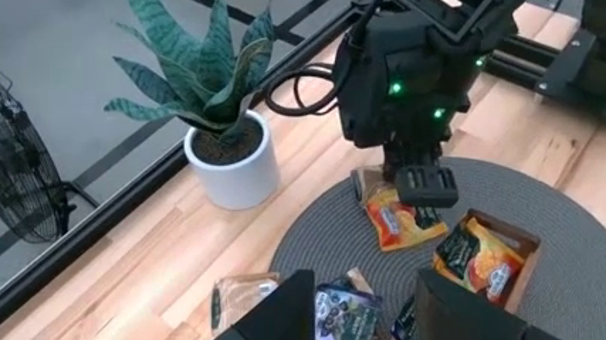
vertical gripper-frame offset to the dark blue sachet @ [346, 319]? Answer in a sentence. Jog 18.7 centimeters down.
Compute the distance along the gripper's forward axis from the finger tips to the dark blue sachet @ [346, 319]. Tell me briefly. 27.8 centimeters along the approach axis.
